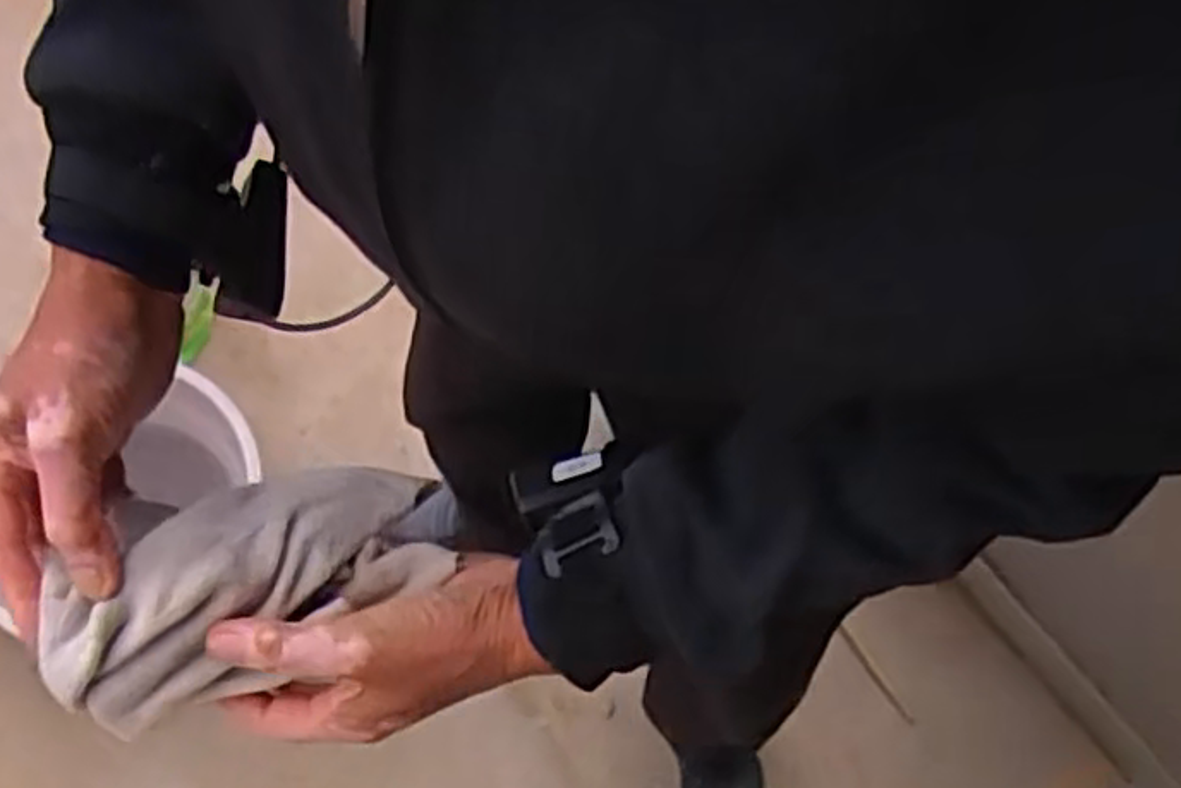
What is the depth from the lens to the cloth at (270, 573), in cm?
53.4
